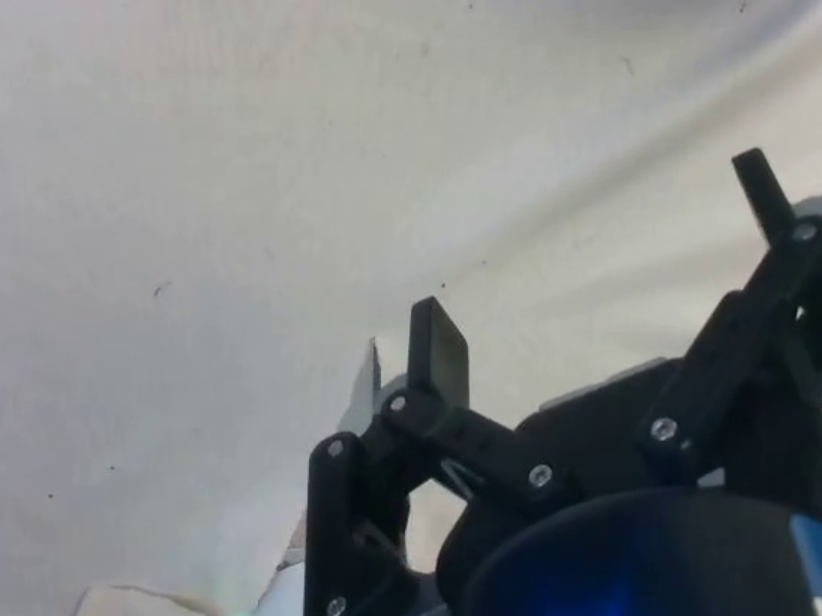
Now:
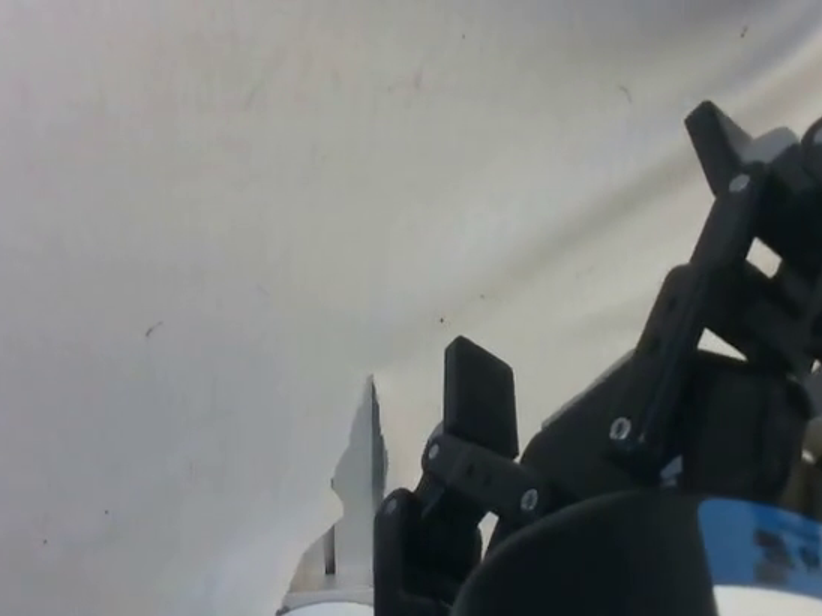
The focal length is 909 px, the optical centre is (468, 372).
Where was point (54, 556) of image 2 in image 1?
[60, 511]
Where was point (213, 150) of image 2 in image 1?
[224, 114]
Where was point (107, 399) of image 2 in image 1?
[114, 357]
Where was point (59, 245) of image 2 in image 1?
[70, 205]
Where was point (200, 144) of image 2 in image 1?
[210, 108]
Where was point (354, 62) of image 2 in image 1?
[364, 30]
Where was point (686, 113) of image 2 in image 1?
[685, 86]
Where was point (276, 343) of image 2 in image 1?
[281, 306]
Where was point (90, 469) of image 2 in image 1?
[97, 426]
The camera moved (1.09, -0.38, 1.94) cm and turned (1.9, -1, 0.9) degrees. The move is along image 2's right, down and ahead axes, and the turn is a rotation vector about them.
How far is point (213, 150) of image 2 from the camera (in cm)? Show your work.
Match in image 1: (224, 114)
Lens distortion: small
With the camera's turn undone = (224, 114) rotated by (-1.9, 1, -0.9) degrees = (239, 151)
Disparity in x = 239 − 213 = 26 px
Pixels from centre = 239 − 468 = -229 px
Depth = (focal length × move right − pixels from centre × move ahead) / disparity = (909 × 1.09 − (-229) × 1.94) / 26 = (990.81 − (-444.26)) / 26 = 1435.07 / 26 = 55.2 cm
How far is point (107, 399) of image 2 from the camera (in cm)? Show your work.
Match in image 1: (114, 357)
Lens distortion: small
With the camera's turn undone = (114, 357) rotated by (-1.9, 1, -0.9) degrees = (132, 393)
Disparity in x = 132 − 107 = 25 px
Pixels from centre = 132 − 468 = -336 px
Depth = (focal length × move right − pixels from centre × move ahead) / disparity = (909 × 1.09 − (-336) × 1.94) / 25 = (990.81 − (-651.84)) / 25 = 1642.65 / 25 = 65.7 cm
